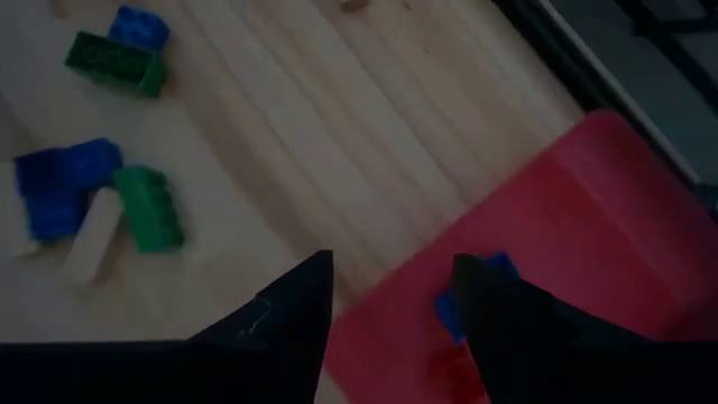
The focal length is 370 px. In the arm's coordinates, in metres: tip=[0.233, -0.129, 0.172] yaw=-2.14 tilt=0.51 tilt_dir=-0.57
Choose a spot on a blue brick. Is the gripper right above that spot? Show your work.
Blue brick: pixel (58, 208)
Going straight down, the gripper lands at: (375, 261)
Error right in the image ≈ -0.236 m
Error up in the image ≈ 0.037 m
Image right, in the arm's axes = (cos(yaw), sin(yaw)) = (cos(-2.14), sin(-2.14)) = (-0.539, -0.842)
Image up, in the arm's axes = (-sin(yaw), cos(yaw)) = (0.842, -0.539)
Move = error right × image right + error up × image up = -0.236 × (-0.539, -0.842) + 0.037 × (0.842, -0.539) = (0.158, 0.179) m
Goal = tip + move = (0.233, -0.129) + (0.158, 0.179) = (0.391, 0.050) m
Distance to move = √(0.158² + 0.179²) = 0.239 m
Lined up (within 0.02 m)? 0.239 ≥ 0.02, so no
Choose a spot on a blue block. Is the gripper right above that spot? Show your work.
Blue block: pixel (140, 29)
Going straight down, the gripper lands at: (375, 261)
Error right in the image ≈ -0.188 m
Error up in the image ≈ 0.181 m
Image right, in the arm's axes = (cos(yaw), sin(yaw)) = (cos(-2.14), sin(-2.14)) = (-0.539, -0.842)
Image up, in the arm's axes = (-sin(yaw), cos(yaw)) = (0.842, -0.539)
Move = error right × image right + error up × image up = -0.188 × (-0.539, -0.842) + 0.181 × (0.842, -0.539) = (0.254, 0.061) m
Goal = tip + move = (0.233, -0.129) + (0.254, 0.061) = (0.487, -0.068) m
Distance to move = √(0.254² + 0.061²) = 0.261 m
Lined up (within 0.02 m)? 0.261 ≥ 0.02, so no
